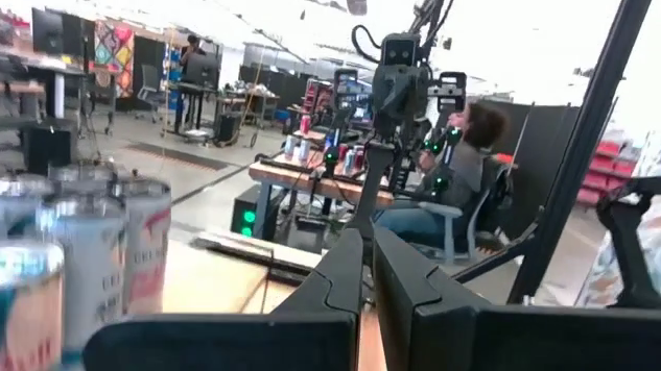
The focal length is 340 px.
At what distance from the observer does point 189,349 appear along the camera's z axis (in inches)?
1.43

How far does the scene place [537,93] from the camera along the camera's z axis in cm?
442.1

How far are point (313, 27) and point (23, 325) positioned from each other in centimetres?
525.8

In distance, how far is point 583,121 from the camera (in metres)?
0.620

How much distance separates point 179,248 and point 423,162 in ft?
6.332

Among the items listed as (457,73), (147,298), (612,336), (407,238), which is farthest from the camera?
(407,238)

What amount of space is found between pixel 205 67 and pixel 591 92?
5319mm

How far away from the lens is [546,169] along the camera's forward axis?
3.360 metres

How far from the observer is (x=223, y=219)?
10.078 feet

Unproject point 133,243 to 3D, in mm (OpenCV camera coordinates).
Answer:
(-169, 50, 289)

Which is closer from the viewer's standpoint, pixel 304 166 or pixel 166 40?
pixel 304 166

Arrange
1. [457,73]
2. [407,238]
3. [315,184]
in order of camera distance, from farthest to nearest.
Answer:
[407,238], [315,184], [457,73]

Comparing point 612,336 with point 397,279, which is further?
point 397,279

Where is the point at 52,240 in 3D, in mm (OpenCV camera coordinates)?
(-189, 37, 228)

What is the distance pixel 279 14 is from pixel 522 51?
3.362 m

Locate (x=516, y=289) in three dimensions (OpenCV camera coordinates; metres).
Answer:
(0.397, 0.222, 0.715)

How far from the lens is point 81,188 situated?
0.286 meters

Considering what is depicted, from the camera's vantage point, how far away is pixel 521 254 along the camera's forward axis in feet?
2.290

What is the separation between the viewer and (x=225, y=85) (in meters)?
5.182

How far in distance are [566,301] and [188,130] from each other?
208.66 inches

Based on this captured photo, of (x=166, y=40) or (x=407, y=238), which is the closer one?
(x=407, y=238)

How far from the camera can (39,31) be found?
3.335 metres
